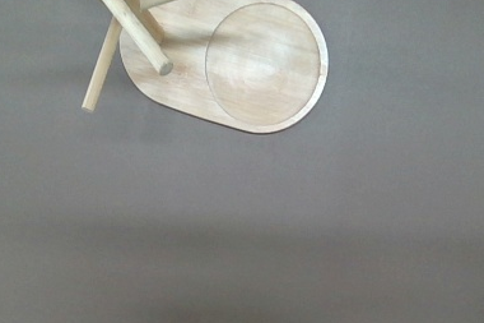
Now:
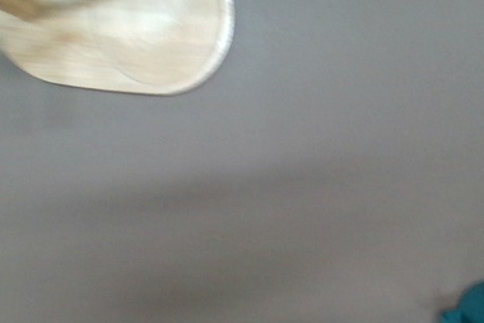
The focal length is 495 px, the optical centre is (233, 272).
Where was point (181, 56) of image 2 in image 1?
[274, 103]
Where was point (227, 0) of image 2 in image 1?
[325, 65]
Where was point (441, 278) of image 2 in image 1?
out of view
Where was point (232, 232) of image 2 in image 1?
[282, 266]
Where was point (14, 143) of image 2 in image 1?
[111, 146]
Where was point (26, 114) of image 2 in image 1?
[128, 123]
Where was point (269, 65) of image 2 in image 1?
[348, 127]
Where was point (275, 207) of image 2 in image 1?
[326, 251]
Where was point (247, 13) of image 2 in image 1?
[339, 79]
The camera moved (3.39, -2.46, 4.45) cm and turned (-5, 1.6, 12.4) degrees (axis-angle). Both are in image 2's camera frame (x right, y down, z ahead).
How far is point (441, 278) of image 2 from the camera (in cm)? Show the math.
Same point in image 1: out of view, so can't triangulate
Estimated depth ≈ 56.8 cm
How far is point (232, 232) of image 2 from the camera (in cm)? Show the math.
Same point in image 1: (282, 266)
Lens distortion: small
Without the rotation = (282, 266) rotated by (5, -1.6, -12.4) degrees = (261, 214)
Shift in x = 261 - 232 = 29 px
Pixels from centre = 261 - 233 = 28 px
Depth = (focal length * move right - pixels from centre * move ahead) / shift = (495 * 3.39 - 28 * 4.45) / 29 = (1678.05 - 124.6) / 29 = 1553.45 / 29 = 53.6 cm
